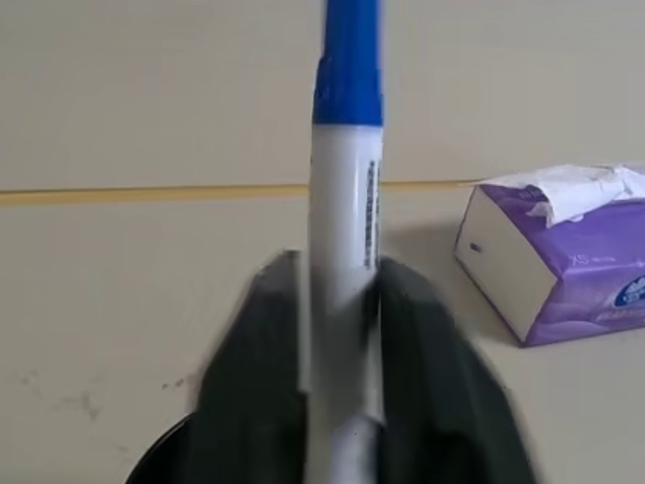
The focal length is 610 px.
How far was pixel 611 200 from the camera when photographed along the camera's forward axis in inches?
14.11

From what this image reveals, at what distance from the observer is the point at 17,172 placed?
1.464 feet

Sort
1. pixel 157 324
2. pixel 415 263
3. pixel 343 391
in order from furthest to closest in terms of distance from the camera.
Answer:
pixel 415 263, pixel 157 324, pixel 343 391

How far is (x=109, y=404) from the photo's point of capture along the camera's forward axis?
29.8cm

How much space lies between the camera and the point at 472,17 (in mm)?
832

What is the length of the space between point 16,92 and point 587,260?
502mm

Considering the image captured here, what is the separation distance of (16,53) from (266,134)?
0.31 m

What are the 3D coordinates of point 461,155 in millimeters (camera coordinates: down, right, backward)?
(-74, 118, -528)

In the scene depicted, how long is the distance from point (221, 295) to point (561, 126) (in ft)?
1.29

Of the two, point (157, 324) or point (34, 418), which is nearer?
point (34, 418)

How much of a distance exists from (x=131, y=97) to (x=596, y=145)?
433 millimetres

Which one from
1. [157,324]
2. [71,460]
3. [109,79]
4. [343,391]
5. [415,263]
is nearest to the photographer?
[343,391]

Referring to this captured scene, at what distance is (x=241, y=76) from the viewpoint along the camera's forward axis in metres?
0.61

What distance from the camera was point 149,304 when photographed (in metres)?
0.35

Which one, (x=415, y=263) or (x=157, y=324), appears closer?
(x=157, y=324)

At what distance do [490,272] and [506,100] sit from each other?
0.31 m

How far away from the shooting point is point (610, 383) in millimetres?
347

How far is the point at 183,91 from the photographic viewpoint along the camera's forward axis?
1.883 ft

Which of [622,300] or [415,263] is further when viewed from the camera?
[415,263]

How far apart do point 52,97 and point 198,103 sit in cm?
13.5

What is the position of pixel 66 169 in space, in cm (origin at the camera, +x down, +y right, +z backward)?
(-5.6, -19.8, -45.6)

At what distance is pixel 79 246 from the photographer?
15.28 inches

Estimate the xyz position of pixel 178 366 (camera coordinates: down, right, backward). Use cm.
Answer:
(6.7, -7.8, -32.2)
